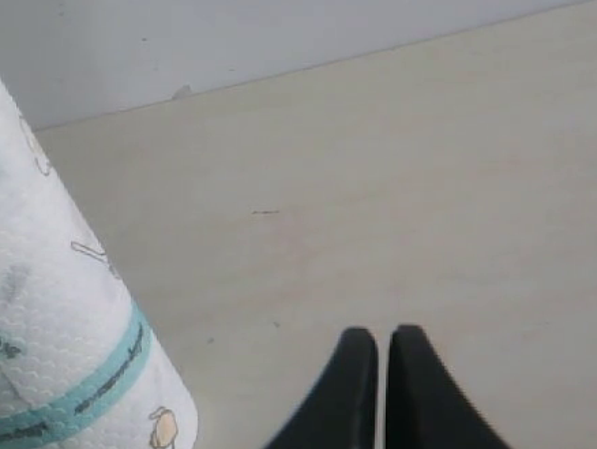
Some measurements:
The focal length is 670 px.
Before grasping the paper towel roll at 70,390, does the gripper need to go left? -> yes
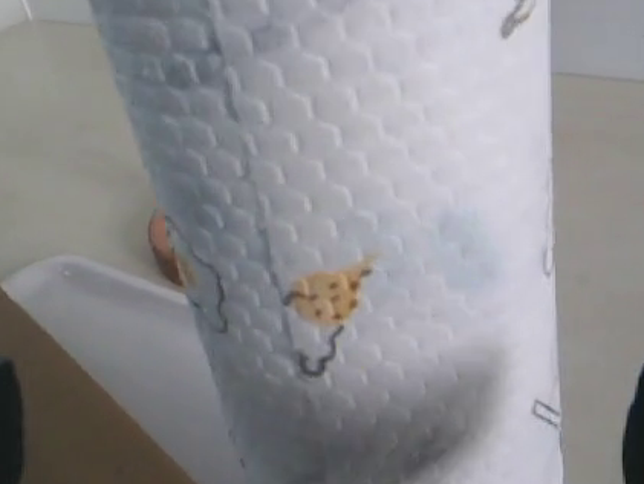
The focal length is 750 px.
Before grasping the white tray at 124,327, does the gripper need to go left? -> yes
